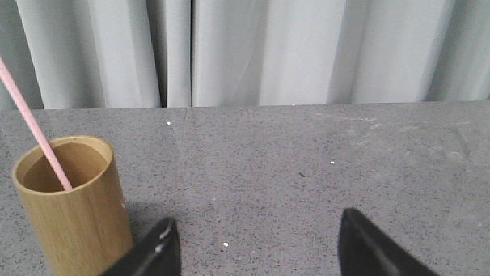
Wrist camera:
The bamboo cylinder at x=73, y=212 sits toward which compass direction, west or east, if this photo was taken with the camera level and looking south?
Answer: east
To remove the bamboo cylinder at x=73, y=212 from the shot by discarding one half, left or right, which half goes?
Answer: left
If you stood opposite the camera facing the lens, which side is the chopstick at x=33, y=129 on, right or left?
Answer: right
